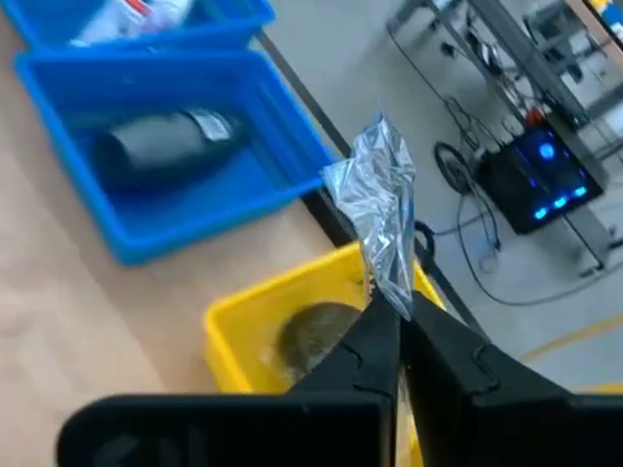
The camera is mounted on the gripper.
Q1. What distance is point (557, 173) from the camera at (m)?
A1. It's 2.010m away.

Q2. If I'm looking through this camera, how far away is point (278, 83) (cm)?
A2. Around 30.8cm.

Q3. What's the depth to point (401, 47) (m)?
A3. 2.580m.

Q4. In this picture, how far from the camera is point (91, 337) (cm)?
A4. It's 22.4cm away.

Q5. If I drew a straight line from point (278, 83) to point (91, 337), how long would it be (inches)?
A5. Straight line: 7.9in.

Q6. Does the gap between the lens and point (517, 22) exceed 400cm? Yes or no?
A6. no

